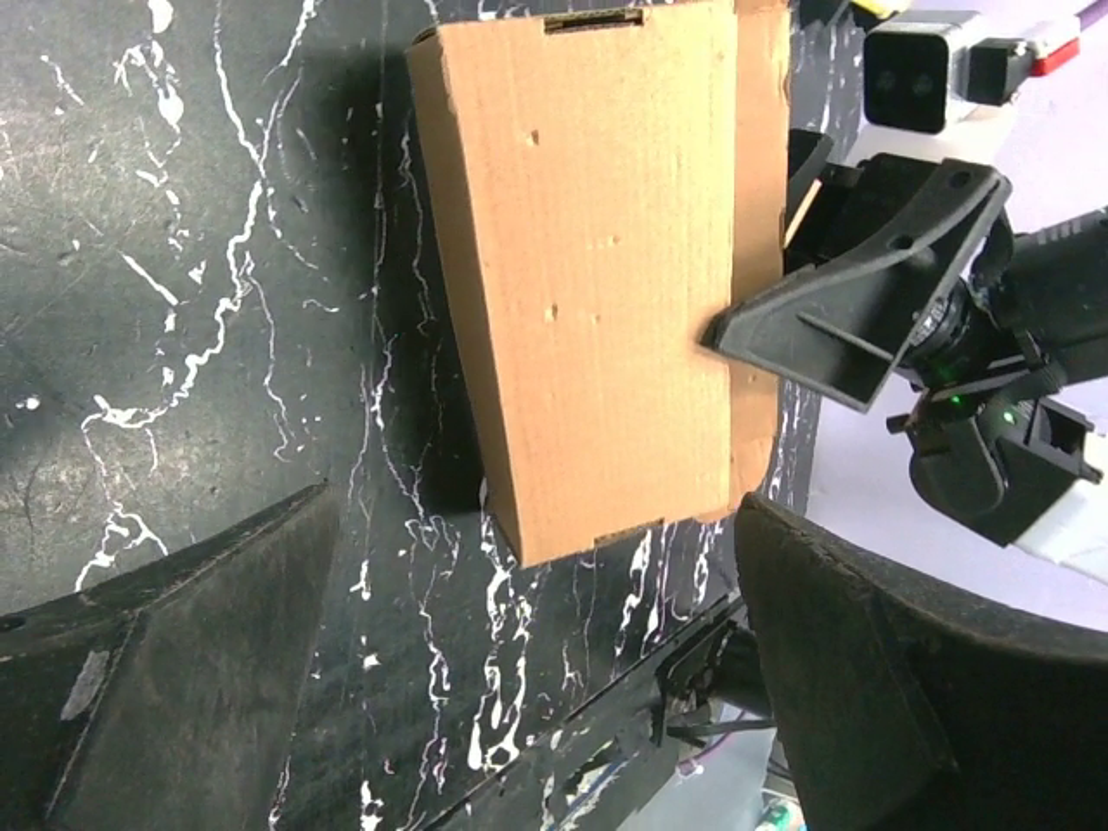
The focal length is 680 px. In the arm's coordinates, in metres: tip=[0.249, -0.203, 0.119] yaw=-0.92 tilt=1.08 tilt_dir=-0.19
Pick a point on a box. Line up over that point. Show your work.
Box: at (579, 134)
Where the gripper would land: (262, 432)
Gap right in the image ≈ 0.066 m
Gap up in the image ≈ 0.089 m
Image right, in the arm's axes = (cos(yaw), sin(yaw)) = (cos(-0.92), sin(-0.92)) = (0.606, -0.796)
Image up, in the arm's axes = (-sin(yaw), cos(yaw)) = (0.796, 0.606)
Move = gap right * image right + gap up * image up = 0.066 * (0.606, -0.796) + 0.089 * (0.796, 0.606) = (0.111, 0.001) m
New position = tip + move = (0.249, -0.203) + (0.111, 0.001) = (0.360, -0.202) m
Length of the move = sqrt(0.111^2 + 0.001^2) = 0.111 m
Already lined up (within 0.02 m)? 0.111 >= 0.02, so no
